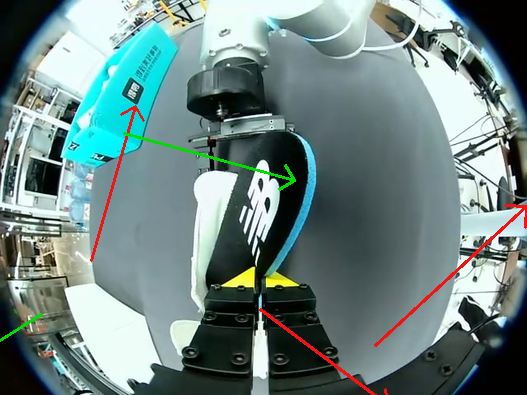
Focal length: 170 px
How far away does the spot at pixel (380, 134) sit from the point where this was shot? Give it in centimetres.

Estimated at 21.7 cm.

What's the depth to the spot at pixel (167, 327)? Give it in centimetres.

Looks like 25.8 cm.

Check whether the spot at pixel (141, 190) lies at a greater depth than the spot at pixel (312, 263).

yes

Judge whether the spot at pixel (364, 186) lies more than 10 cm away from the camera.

yes

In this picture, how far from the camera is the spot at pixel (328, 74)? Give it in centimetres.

24.6 cm from the camera.

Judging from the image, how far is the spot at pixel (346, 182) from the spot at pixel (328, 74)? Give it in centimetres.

That's roughly 21.6 cm.

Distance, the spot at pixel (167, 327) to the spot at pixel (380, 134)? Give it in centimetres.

My estimate is 54.8 cm.

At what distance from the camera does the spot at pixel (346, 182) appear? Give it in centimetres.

Approximately 22.3 cm.

